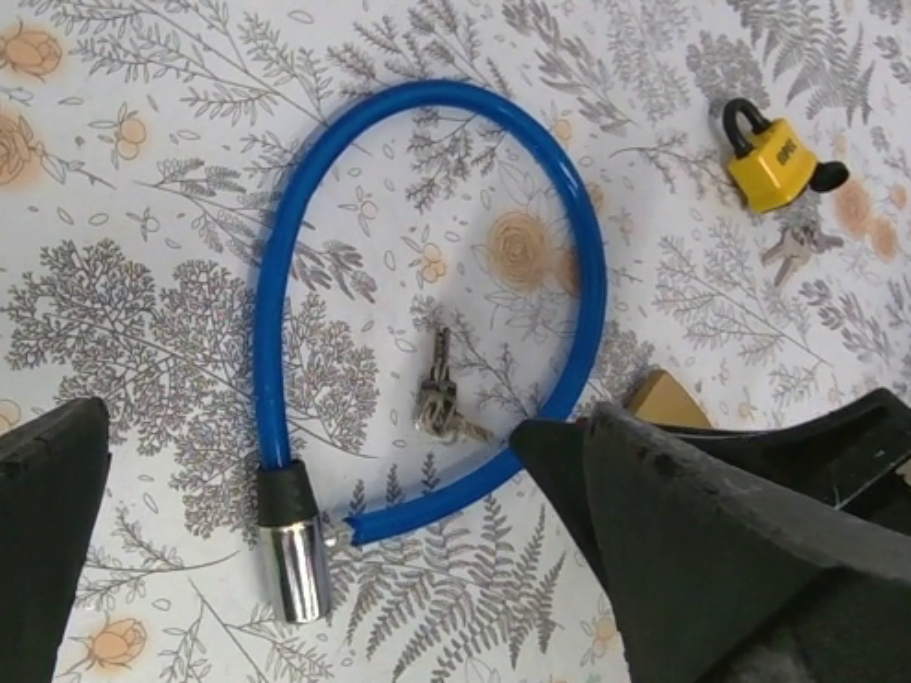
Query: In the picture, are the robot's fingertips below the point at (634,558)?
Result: No
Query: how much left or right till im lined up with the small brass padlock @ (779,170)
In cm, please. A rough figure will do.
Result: Right: 24 cm
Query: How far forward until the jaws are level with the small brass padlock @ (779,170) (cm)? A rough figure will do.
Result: 27 cm
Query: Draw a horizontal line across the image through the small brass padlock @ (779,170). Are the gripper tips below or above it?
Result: Below
